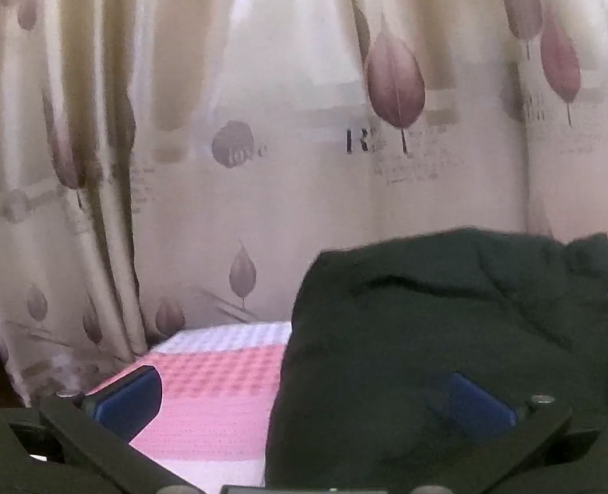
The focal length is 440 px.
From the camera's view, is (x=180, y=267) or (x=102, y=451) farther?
(x=180, y=267)

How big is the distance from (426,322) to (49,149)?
0.765m

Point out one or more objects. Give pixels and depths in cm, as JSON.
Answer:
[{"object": "black padded jacket", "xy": [458, 345], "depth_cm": 22.7}, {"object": "curtain", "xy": [253, 111], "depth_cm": 71.4}]

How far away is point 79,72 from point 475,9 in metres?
0.697

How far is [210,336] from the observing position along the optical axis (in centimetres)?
75.2

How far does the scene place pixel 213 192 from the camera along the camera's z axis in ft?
2.466

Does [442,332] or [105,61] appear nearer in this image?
[442,332]

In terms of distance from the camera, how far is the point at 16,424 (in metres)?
0.075

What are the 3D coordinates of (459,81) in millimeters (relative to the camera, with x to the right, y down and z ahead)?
(240, -258, 612)

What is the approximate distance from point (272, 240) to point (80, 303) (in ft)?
1.425

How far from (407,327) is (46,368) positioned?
0.954m

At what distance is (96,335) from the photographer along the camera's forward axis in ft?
2.738

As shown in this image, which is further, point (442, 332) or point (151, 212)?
point (151, 212)

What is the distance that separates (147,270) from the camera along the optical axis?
753 millimetres

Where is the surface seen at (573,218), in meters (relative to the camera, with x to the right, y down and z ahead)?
(0.435, -0.050, 0.609)

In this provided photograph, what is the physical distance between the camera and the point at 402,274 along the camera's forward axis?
0.299 meters

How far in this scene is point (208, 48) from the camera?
68.5 centimetres

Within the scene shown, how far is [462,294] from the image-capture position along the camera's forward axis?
27.2 cm
